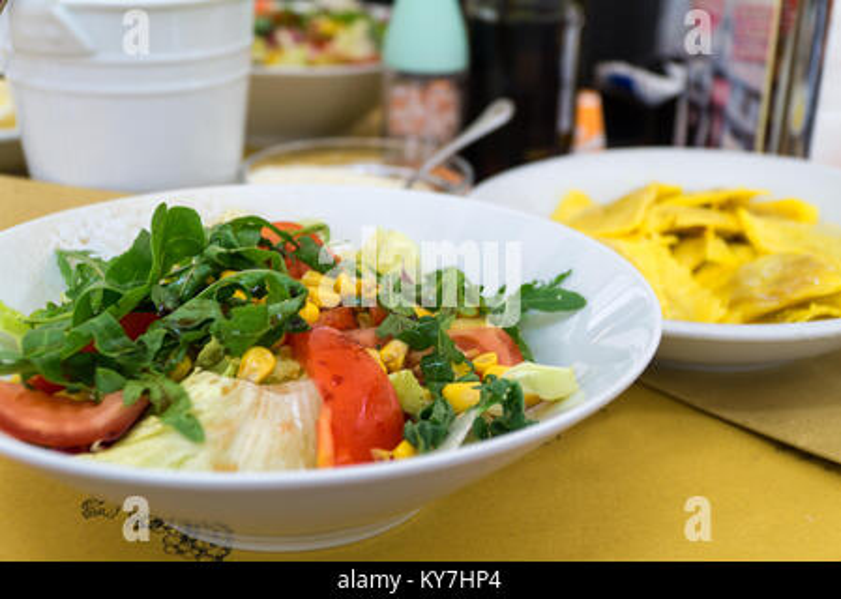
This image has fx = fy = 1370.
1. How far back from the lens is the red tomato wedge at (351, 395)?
I'd say 54.2 centimeters.
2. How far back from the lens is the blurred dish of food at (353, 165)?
The camera is 91.4 centimeters from the blurred dish of food at (353, 165).
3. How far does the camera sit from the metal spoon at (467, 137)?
The depth is 83.2 centimeters.
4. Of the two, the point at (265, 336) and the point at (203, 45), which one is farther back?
The point at (203, 45).
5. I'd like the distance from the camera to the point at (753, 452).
The point at (753, 452) sits about 63.3 centimeters away.
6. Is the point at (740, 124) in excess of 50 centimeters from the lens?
yes
